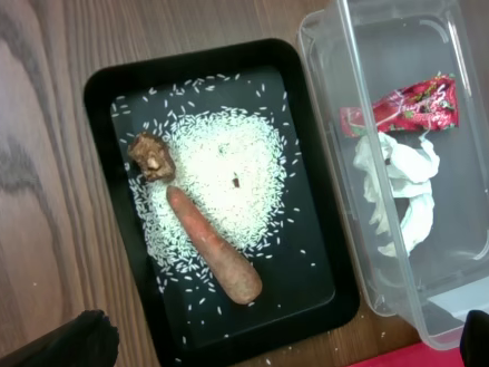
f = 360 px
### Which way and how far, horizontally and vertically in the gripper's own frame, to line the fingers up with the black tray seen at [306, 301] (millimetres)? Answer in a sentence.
It's 18 mm to the right and 183 mm down in the gripper's frame.

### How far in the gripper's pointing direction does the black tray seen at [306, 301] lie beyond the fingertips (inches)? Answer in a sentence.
Along the gripper's pointing direction, the black tray seen at [306, 301] lies ahead of the fingertips by 8.6 in.

